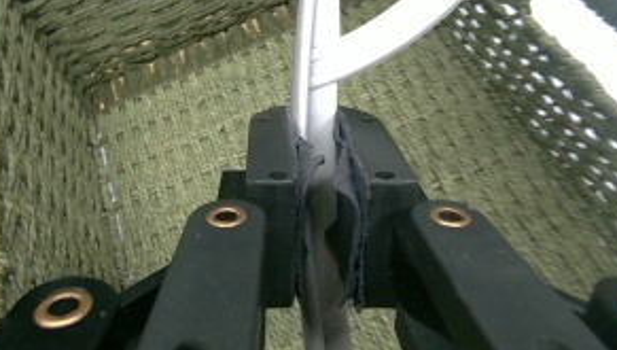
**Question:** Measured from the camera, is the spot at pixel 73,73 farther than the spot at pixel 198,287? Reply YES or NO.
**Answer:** YES

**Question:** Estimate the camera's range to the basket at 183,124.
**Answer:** roughly 31.1 cm

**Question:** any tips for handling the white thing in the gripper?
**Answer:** Keep a steady, gentle grip on it and lift slowly so it doesn't slip or catch on the weave.

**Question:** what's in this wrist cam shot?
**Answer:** A black gripper with dark, worn fabric on its fingertips is holding a white strip-like object inside a green woven basket.

